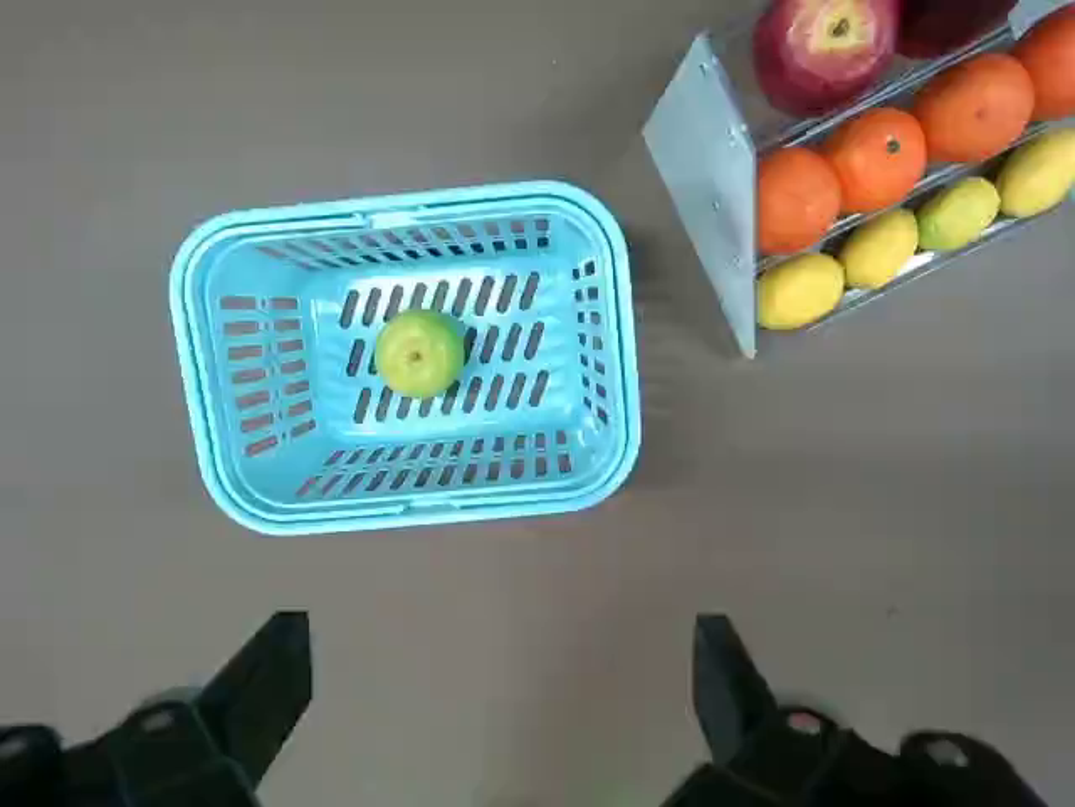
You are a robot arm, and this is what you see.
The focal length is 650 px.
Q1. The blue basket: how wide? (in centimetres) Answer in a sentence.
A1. The width of the blue basket is 32.0 cm.

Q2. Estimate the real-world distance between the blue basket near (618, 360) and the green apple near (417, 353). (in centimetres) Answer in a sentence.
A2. The distance of the blue basket from the green apple is about 19.8 cm.

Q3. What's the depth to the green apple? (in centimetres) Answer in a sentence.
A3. Relative to the camera, the green apple sits at a depth of 57.1 cm.

